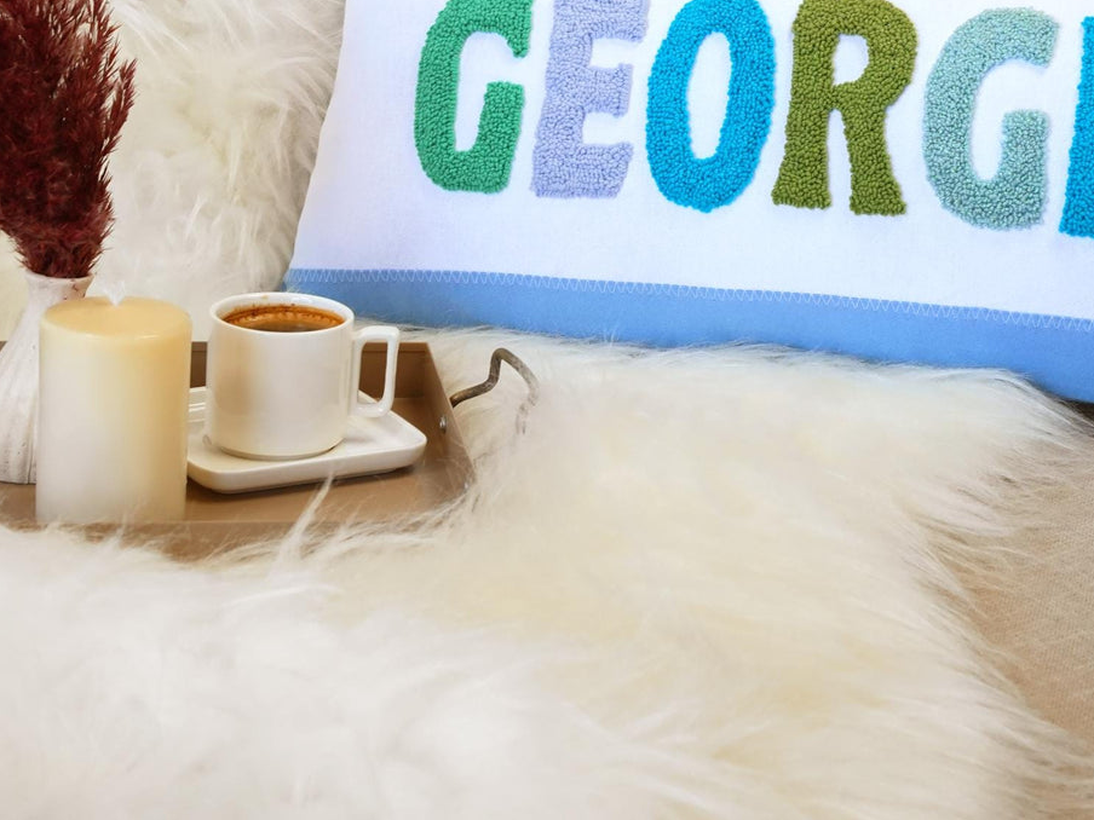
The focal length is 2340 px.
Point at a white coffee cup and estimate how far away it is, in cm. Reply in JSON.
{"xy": [288, 376], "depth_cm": 105.8}
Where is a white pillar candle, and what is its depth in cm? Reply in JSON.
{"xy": [111, 410], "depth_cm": 99.1}
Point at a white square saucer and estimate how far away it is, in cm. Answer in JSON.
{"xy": [276, 473], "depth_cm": 106.1}
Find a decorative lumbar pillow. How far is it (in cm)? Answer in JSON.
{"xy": [839, 149], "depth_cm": 123.3}
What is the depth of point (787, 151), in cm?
123.3
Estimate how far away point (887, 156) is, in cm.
122.8
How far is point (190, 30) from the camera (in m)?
1.295
